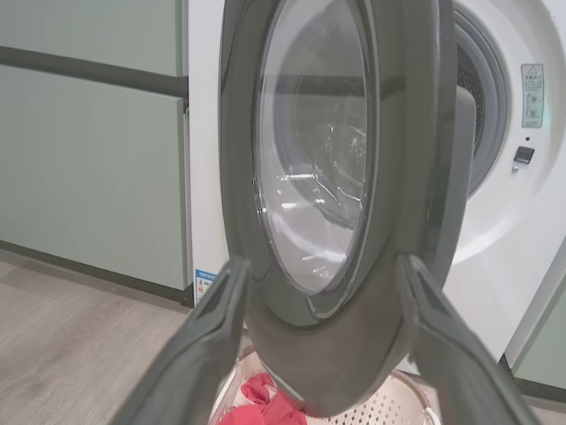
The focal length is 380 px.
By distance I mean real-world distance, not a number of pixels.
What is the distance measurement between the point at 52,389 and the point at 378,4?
78.5 centimetres

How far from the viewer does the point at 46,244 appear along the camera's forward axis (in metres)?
0.868

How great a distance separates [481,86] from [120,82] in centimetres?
54.5

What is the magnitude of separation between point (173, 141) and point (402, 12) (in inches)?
21.83

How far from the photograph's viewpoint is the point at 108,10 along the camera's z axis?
0.582 meters

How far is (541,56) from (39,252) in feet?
3.385

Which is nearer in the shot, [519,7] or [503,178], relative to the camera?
[519,7]

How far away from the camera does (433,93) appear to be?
0.135 m

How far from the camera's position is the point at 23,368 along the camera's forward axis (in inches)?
28.30

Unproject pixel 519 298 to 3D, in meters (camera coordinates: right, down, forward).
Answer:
(0.382, 0.140, 0.558)

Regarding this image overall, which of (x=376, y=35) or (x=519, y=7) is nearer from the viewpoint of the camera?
(x=376, y=35)

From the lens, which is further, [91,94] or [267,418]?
[91,94]

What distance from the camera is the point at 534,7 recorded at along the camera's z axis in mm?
407

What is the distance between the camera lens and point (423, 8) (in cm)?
13.2

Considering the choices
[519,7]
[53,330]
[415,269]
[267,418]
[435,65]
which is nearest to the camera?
[415,269]

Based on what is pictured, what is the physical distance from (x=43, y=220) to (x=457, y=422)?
0.935m

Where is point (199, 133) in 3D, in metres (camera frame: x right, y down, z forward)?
(-0.130, -0.124, 0.620)

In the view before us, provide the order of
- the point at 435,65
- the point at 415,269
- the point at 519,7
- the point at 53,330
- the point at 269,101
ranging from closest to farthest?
the point at 415,269 → the point at 435,65 → the point at 269,101 → the point at 519,7 → the point at 53,330

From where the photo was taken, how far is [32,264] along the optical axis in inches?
39.26

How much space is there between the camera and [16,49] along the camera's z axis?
26.59 inches

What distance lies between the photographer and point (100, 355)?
2.462ft

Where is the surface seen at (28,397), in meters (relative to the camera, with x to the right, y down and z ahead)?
(-0.423, 0.310, 0.663)

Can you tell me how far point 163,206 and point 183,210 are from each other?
0.129ft
